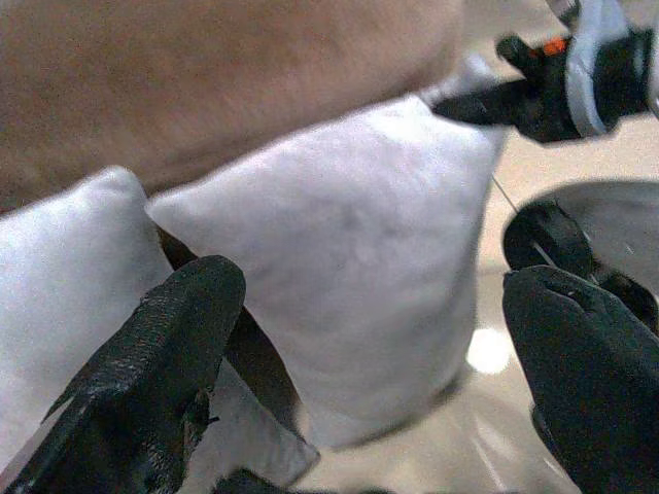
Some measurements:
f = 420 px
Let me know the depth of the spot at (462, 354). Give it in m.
The camera sees the spot at (462, 354) at a depth of 0.523 metres.

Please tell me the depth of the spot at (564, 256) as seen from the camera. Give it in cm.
The spot at (564, 256) is at a depth of 36.0 centimetres.

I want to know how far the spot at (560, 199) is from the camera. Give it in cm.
The spot at (560, 199) has a depth from the camera of 37.8 centimetres.

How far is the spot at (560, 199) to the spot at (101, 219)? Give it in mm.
A string stretched from the spot at (560, 199) to the spot at (101, 219) would measure 374 millimetres.

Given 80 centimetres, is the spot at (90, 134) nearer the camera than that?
yes

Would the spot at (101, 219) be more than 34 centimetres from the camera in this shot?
no

